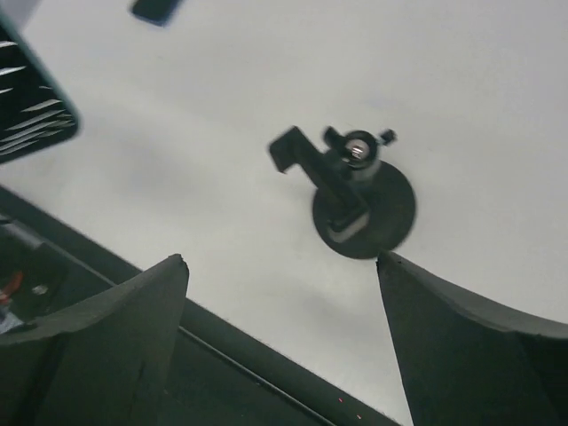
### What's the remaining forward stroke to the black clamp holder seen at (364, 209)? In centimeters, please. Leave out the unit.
4.6

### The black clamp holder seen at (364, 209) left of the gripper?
no

